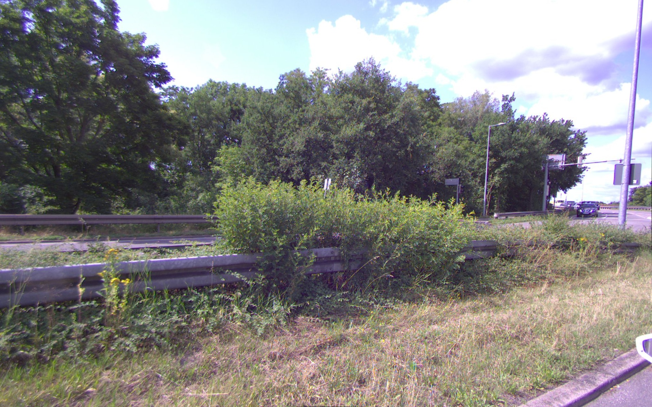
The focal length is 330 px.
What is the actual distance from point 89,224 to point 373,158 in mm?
14675

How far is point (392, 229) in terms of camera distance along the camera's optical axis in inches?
180

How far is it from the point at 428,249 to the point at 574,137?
56764mm

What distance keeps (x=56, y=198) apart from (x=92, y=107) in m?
4.00

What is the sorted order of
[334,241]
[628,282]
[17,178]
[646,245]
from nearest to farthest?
[334,241]
[628,282]
[646,245]
[17,178]

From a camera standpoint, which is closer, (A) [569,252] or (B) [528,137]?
(A) [569,252]

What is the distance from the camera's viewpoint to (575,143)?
4099 centimetres

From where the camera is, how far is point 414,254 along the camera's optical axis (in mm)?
4482

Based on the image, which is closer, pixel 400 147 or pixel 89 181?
pixel 89 181

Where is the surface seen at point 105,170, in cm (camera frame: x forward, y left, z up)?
(1441, 960, 147)

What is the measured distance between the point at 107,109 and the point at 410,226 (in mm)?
13746

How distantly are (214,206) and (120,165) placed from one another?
14.2 m

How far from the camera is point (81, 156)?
1318 cm

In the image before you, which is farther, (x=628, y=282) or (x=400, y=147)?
(x=400, y=147)

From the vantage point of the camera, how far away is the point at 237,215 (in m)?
3.51

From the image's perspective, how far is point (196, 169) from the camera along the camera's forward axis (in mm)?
35527

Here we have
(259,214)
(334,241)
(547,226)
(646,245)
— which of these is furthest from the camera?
(646,245)

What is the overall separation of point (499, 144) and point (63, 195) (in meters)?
34.8

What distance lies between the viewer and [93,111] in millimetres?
12560

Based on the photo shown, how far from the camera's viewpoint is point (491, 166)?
116ft

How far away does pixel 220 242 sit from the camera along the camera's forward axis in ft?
12.2

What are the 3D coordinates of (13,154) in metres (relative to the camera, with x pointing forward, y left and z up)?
(12.74, 12.01, 1.88)

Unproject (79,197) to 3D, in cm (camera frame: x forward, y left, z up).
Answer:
(1372, 1020, 31)
